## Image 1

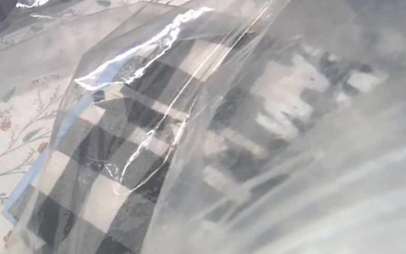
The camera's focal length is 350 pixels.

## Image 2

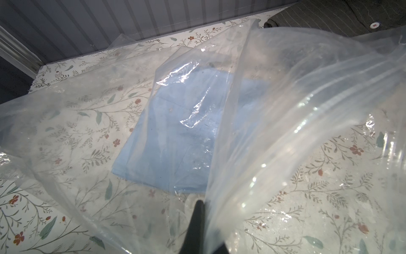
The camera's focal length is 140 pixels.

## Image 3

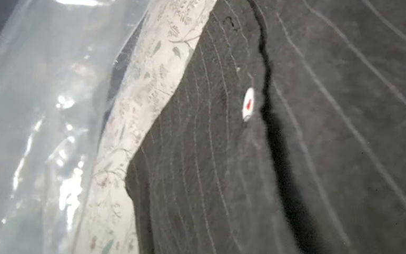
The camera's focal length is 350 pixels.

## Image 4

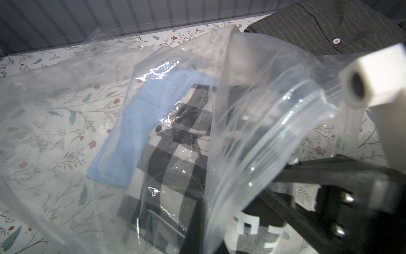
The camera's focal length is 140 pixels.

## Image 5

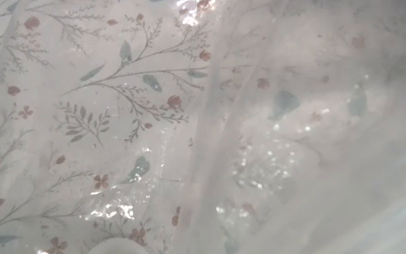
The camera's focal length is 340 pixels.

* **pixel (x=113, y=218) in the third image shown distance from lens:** 17.3 inches
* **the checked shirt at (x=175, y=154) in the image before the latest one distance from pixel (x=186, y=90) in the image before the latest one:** 5.4 inches
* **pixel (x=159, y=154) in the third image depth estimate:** 9.4 inches
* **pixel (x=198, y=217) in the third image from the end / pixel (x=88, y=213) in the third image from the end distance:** 15.0 inches
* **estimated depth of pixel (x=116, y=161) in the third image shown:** 19.7 inches
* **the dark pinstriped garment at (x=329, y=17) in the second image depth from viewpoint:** 15.4 inches
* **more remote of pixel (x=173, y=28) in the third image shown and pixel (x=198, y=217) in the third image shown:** pixel (x=173, y=28) in the third image shown
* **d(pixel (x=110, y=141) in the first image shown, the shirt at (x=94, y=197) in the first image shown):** 2.0 inches
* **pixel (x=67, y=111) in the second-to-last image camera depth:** 13.0 inches
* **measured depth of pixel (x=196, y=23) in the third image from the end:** 16.3 inches
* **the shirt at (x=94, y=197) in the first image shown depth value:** 11.1 inches
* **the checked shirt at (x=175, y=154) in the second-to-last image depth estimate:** 10.0 inches
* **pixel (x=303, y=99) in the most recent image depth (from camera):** 11.2 inches
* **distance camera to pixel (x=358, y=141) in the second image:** 10.2 inches
